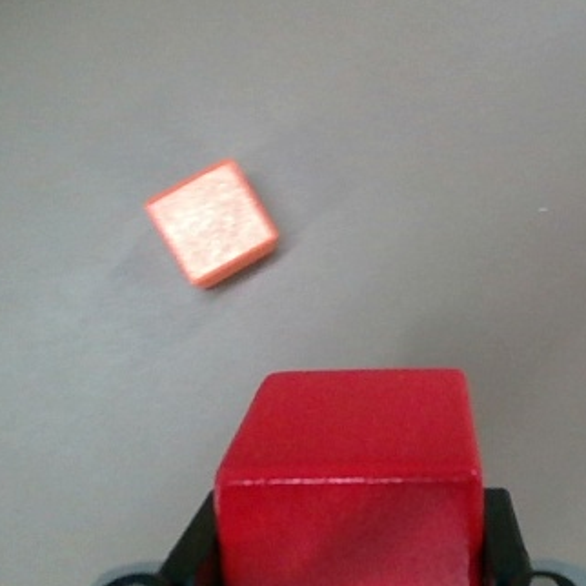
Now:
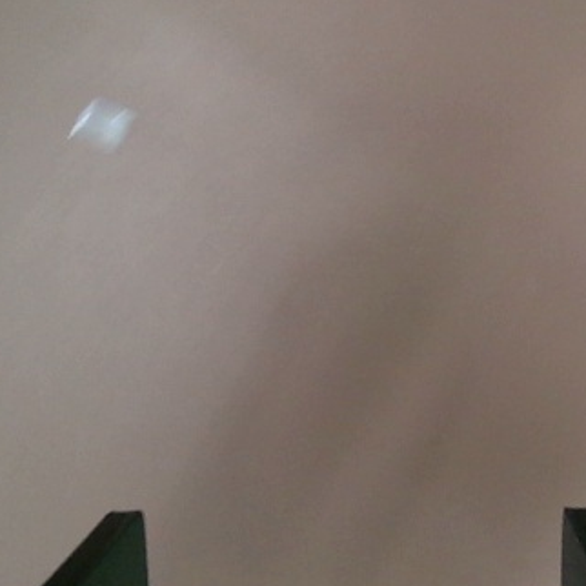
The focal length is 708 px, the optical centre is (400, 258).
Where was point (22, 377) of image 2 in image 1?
out of view
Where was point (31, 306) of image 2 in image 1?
out of view
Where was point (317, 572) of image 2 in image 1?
out of view
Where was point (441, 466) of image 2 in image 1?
out of view
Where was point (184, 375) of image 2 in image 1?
out of view
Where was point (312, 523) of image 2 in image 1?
out of view
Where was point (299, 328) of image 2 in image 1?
out of view
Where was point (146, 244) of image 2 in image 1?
out of view
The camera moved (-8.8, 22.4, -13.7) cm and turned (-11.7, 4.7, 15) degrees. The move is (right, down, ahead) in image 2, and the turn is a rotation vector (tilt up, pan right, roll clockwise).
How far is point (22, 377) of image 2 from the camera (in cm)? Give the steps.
Same point in image 1: out of view, so can't triangulate
Depth: about 48.6 cm
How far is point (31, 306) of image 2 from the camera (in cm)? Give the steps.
Same point in image 1: out of view, so can't triangulate
Depth: about 48.6 cm
